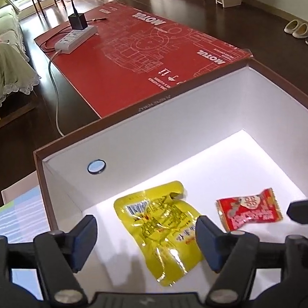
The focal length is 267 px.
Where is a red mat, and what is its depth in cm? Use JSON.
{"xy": [151, 47], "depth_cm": 71.2}
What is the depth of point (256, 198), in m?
0.267
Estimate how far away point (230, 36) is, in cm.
188.2
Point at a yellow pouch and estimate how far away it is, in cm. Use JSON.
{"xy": [161, 232], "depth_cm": 26.5}
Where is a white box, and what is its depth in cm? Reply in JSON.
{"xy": [187, 128], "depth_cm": 28.9}
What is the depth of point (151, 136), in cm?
27.5
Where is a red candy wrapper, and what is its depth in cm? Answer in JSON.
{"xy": [249, 209], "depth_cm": 26.2}
